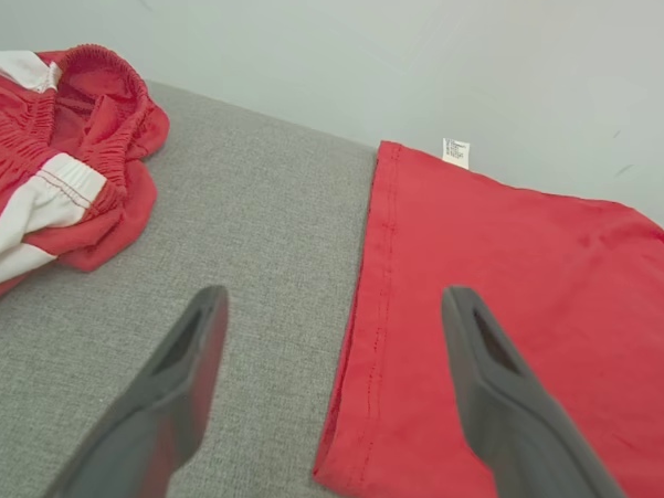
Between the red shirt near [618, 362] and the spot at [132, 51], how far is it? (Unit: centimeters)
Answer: 53.5 centimeters or so.
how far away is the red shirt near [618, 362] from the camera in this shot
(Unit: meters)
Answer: I'd estimate 0.287 meters.
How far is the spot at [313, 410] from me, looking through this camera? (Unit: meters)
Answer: Estimated at 0.217 meters.
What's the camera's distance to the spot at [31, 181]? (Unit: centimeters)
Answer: It's roughly 22.3 centimeters from the lens.
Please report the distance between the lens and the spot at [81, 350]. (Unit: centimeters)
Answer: Approximately 21.1 centimeters.
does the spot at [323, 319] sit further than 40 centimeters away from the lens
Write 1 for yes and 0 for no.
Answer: 0
